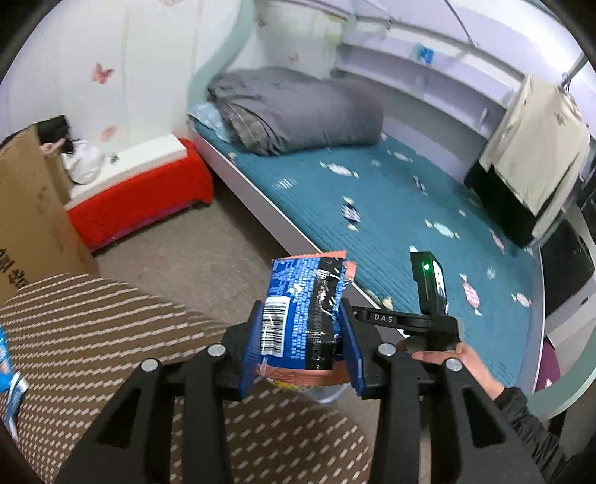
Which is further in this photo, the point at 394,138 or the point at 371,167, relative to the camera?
the point at 394,138

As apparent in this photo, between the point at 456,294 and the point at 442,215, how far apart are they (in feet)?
1.460

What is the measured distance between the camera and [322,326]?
0.347ft

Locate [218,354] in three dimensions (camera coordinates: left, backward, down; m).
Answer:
(0.030, -0.074, 0.039)

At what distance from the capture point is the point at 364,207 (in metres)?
0.792

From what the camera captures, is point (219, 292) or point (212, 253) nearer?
point (219, 292)

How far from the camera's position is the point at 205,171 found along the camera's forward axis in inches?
42.90

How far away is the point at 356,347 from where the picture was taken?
0.081 metres

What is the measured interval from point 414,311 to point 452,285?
212mm

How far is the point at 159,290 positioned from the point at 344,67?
6.433 feet

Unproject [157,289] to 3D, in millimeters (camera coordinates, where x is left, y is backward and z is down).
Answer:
(650, -892, 187)

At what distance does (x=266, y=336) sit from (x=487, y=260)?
103.7 centimetres

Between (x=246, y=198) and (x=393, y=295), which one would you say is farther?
(x=246, y=198)

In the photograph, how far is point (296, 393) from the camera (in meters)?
0.154

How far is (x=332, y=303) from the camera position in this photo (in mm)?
115

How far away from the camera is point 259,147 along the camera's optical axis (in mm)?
861

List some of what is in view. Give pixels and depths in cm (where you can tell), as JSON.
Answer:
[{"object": "brown dotted cloth", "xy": [93, 335]}, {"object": "crumpled blue snack wrapper", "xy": [298, 298], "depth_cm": 11.7}]

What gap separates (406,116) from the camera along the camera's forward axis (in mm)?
1278
